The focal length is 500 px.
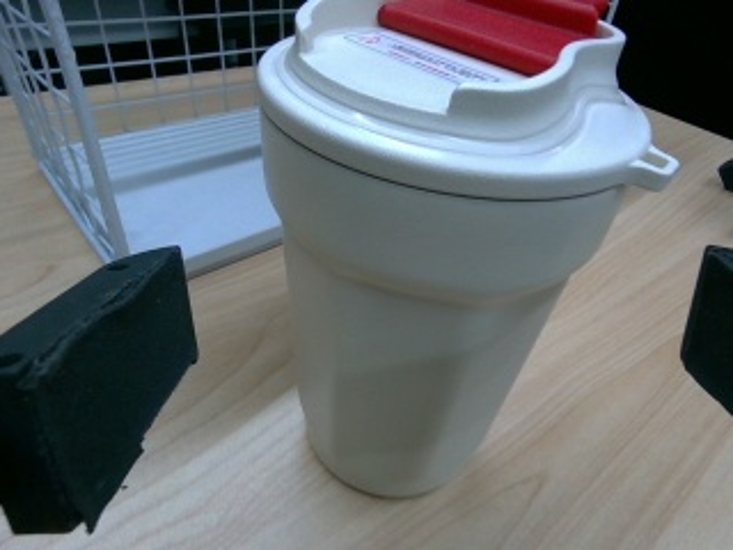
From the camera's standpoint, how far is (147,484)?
184 mm

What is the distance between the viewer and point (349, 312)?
126mm

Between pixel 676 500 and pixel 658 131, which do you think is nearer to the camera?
pixel 676 500

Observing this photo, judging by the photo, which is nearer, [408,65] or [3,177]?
[408,65]

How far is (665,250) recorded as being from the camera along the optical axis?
0.332m

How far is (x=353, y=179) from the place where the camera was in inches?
3.84

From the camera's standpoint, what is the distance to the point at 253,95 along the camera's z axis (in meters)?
0.458

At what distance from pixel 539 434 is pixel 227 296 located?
165 millimetres

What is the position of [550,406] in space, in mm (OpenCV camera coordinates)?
(85, 60, 221)

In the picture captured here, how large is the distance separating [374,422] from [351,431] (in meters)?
0.012

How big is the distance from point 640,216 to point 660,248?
0.039 m

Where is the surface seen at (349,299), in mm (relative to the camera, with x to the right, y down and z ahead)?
(-4, 6, 122)

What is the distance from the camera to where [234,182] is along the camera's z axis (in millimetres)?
323

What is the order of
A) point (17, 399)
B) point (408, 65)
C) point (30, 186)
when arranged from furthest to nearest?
point (30, 186) > point (408, 65) > point (17, 399)

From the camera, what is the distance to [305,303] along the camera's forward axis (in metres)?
0.139

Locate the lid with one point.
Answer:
(456, 97)

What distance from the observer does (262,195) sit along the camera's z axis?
314mm

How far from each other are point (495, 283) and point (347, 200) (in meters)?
0.036
